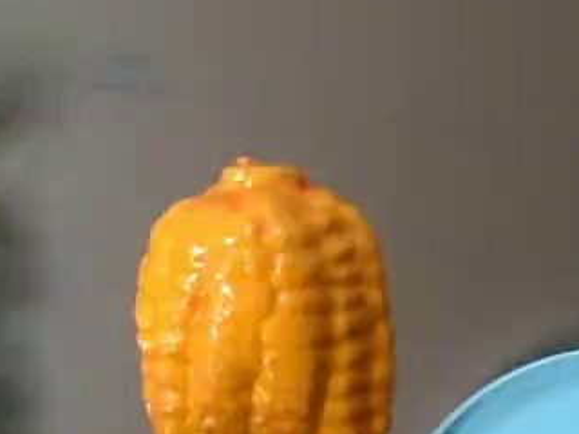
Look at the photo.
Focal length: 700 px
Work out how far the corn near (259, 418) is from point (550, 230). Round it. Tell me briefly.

Straight-line distance, the corn near (259, 418) to point (550, 230): 0.22 metres.

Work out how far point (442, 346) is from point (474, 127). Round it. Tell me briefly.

Straight-line distance, point (442, 346) to point (474, 127): 0.10 metres.

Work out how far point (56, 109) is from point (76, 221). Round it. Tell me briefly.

Straight-line distance, point (56, 109) to point (76, 221): 0.05 metres.

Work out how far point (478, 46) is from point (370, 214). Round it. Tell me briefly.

Straight-line distance, point (478, 46) to point (370, 214): 0.08 metres.

